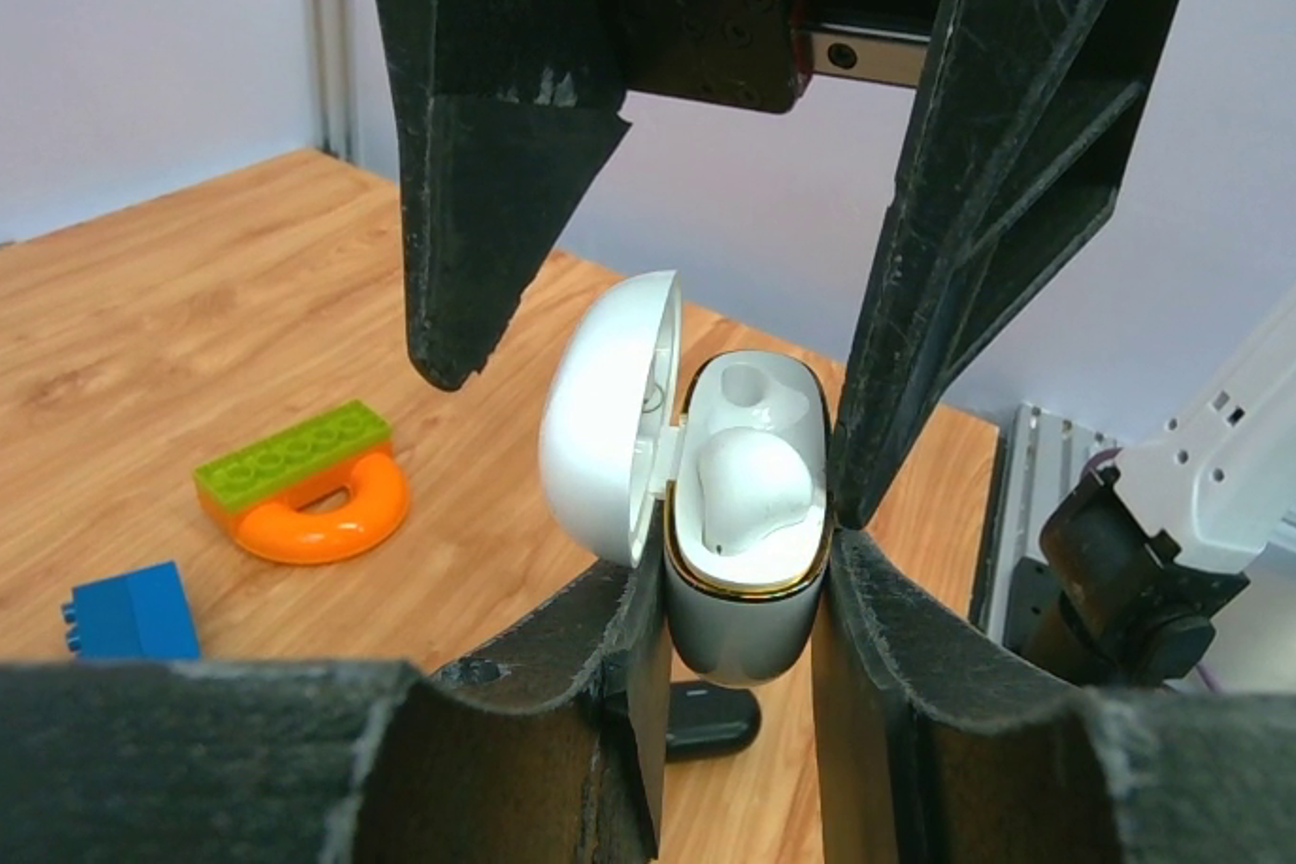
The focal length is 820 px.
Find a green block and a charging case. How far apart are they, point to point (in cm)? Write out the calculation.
Green block: at (289, 457), depth ≈ 44.3 cm
Charging case: at (715, 463), depth ≈ 10.8 cm
Gap across the image ≈ 25.0 cm
Depth gap = 44.3 - 10.8 = 33.5 cm
Distance = sqrt(gap across the image^2 + depth gap^2) = sqrt(25.0^2 + 33.5^2) = 41.8 cm
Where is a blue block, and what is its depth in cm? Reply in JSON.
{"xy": [127, 614], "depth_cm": 35.0}
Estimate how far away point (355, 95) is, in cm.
80.9
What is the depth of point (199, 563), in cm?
41.3
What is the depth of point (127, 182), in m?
0.642
